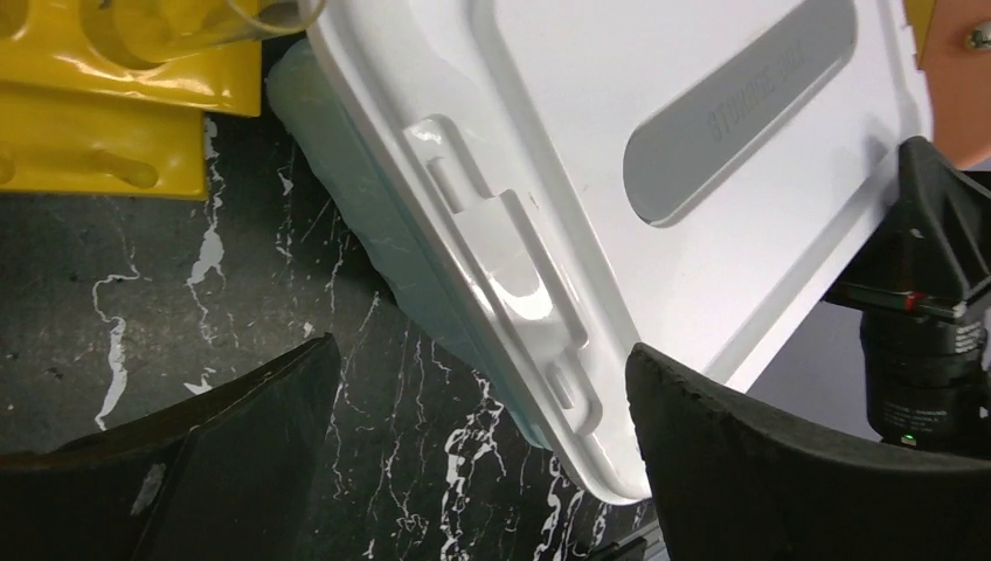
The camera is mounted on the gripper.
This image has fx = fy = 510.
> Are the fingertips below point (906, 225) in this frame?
yes
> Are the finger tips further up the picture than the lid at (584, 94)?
no
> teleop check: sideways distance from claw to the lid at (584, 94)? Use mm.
33 millimeters to the right
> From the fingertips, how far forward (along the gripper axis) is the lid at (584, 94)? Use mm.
64 millimeters
